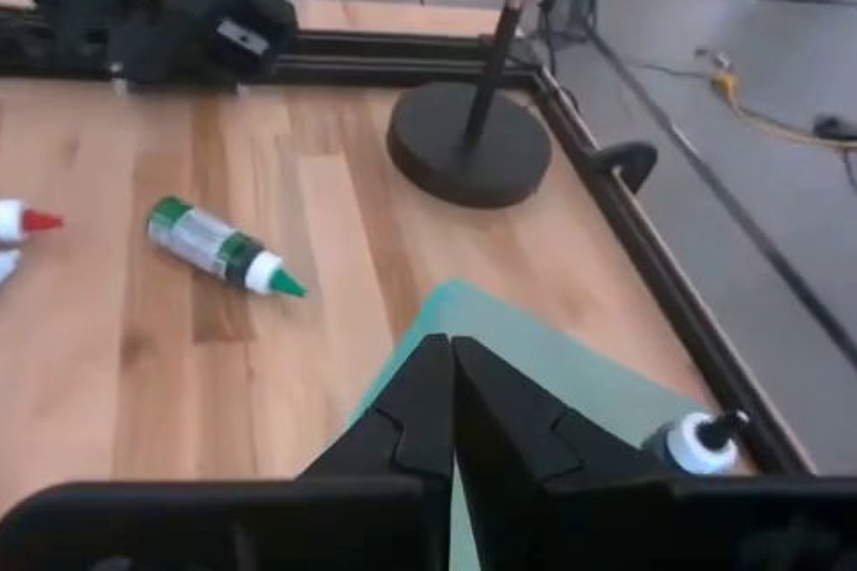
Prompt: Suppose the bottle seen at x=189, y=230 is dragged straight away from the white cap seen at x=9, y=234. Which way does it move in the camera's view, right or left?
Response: right

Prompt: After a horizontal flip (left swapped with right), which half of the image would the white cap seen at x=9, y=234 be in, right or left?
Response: right

